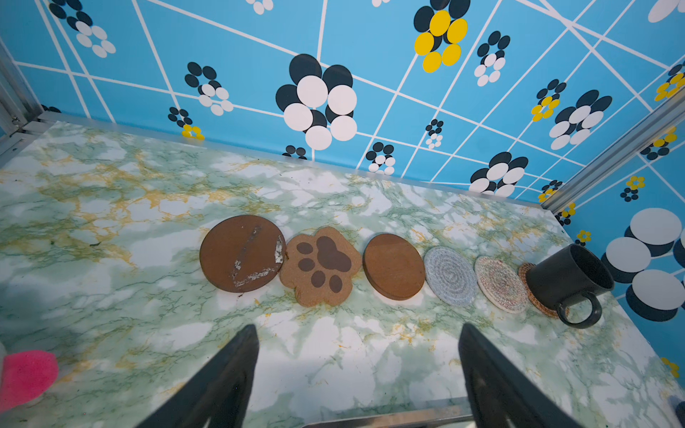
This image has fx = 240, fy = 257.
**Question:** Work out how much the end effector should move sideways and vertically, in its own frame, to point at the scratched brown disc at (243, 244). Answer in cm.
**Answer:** You'd move 16.1 centimeters to the left and 12.3 centimeters down.

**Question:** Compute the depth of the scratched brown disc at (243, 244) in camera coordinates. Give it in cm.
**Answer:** Around 35.0 centimeters.

